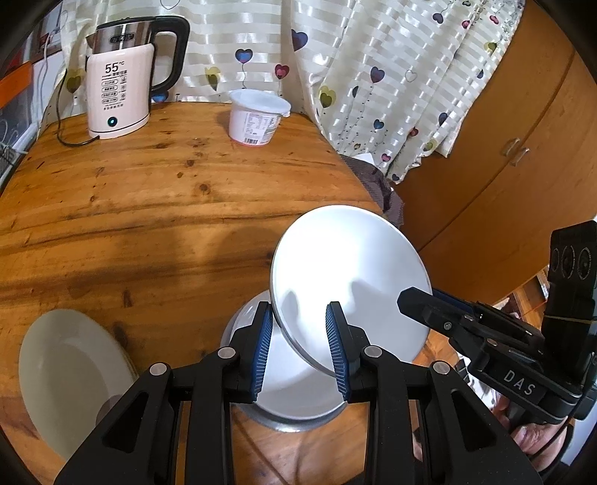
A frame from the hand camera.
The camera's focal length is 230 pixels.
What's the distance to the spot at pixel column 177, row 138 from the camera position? 34.9 cm
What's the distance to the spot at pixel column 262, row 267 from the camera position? 26.7 cm
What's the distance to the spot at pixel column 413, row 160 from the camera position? 83.5 cm
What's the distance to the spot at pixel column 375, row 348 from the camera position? 7.9 cm
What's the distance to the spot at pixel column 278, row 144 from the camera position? 44.2 cm
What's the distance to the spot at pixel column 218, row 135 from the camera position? 39.5 cm
